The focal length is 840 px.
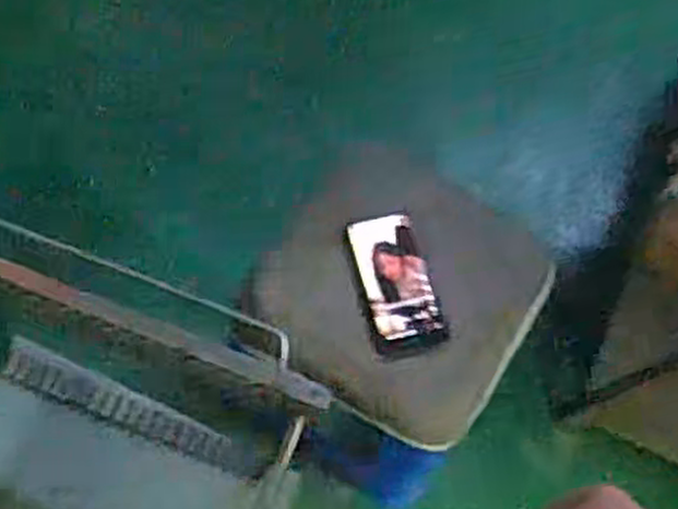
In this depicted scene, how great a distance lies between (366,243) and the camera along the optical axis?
0.988m

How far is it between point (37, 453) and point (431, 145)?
0.561 m

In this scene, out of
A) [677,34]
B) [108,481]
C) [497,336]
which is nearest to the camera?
[108,481]

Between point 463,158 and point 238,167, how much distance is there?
0.271 m

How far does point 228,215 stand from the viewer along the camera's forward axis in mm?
1030

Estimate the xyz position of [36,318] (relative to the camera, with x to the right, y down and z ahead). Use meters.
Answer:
(-0.311, 0.066, 0.846)

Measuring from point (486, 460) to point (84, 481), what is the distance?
0.775 m

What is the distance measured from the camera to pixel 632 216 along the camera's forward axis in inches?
54.22

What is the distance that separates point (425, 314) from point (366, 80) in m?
0.284

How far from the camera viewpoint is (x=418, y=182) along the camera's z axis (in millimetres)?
1002

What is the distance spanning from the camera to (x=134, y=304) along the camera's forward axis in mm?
860

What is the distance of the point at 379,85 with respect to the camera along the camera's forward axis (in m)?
1.015

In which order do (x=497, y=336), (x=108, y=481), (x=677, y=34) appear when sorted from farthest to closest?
(x=677, y=34)
(x=497, y=336)
(x=108, y=481)

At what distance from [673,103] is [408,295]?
60.7 cm

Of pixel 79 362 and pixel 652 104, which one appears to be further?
pixel 652 104

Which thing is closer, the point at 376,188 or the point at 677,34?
the point at 376,188

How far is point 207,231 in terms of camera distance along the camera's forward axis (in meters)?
1.036

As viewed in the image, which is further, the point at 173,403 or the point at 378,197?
the point at 378,197

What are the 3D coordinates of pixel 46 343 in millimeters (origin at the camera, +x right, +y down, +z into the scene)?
(-301, 92, 848)

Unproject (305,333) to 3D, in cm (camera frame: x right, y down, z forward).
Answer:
(-4.0, 9.3, 99.3)

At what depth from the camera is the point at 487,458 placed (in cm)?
142.6

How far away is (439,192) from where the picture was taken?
100.0cm

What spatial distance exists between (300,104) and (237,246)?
187 mm
